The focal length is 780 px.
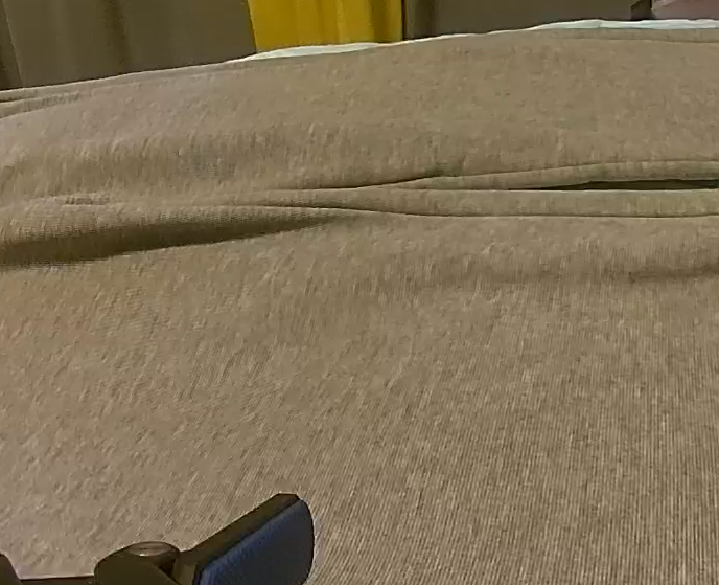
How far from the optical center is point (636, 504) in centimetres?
20.2

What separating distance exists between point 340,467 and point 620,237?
0.133 meters

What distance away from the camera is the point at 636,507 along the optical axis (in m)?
0.201

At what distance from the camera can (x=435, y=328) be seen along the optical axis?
0.871 ft

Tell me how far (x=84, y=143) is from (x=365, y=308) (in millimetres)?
199

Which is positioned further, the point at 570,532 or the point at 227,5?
the point at 227,5

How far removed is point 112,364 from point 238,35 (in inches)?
41.85

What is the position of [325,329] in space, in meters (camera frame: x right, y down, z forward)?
(-0.012, 0.013, 0.274)

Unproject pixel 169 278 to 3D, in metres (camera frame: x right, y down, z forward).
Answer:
(-0.076, -0.006, 0.306)

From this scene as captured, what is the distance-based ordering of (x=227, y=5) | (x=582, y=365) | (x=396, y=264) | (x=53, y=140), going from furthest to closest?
1. (x=227, y=5)
2. (x=53, y=140)
3. (x=396, y=264)
4. (x=582, y=365)

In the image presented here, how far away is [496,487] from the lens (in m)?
0.216

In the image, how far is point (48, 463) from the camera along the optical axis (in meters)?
0.242

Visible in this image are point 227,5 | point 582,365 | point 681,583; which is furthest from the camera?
point 227,5

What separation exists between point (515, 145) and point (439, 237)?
0.144 feet

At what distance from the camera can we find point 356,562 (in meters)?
0.204

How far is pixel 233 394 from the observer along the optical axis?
0.851 feet

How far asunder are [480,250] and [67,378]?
16.0 centimetres

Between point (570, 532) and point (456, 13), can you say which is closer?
point (570, 532)

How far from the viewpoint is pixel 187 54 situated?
122.6cm

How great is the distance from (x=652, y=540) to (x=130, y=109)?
0.364m

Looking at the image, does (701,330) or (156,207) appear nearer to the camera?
(701,330)

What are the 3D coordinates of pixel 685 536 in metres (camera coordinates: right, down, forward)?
(0.086, 0.066, 0.190)

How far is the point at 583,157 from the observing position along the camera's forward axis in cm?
27.9
